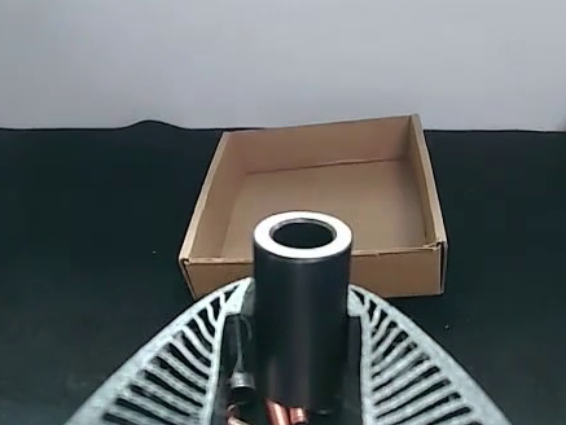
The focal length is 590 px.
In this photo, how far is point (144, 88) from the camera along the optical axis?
54.9 centimetres

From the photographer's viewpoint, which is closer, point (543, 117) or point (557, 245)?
point (557, 245)

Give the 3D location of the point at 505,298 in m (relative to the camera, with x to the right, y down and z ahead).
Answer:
(0.134, 0.052, 0.350)

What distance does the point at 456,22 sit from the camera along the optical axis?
17.37 inches

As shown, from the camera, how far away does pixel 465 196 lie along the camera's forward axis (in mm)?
435

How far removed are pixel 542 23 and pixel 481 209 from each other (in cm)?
14.4

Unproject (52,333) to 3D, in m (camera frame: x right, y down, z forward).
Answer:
(-0.150, 0.079, 0.397)

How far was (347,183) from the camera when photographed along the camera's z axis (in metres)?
0.47

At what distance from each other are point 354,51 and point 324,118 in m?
0.07

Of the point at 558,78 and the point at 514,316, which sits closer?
the point at 514,316

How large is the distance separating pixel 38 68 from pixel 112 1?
112 mm

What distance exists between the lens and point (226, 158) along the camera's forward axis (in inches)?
17.76

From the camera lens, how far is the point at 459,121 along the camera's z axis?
0.49 metres

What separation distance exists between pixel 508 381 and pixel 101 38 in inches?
16.92

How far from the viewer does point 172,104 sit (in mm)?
553

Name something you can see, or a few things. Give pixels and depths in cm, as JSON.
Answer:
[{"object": "pale wall", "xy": [294, 4], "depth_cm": 46.6}, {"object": "open cardboard box", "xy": [403, 271], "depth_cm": 34.4}, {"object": "dark sleeve", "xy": [299, 321], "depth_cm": 11.6}]

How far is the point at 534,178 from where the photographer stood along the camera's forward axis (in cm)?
43.7
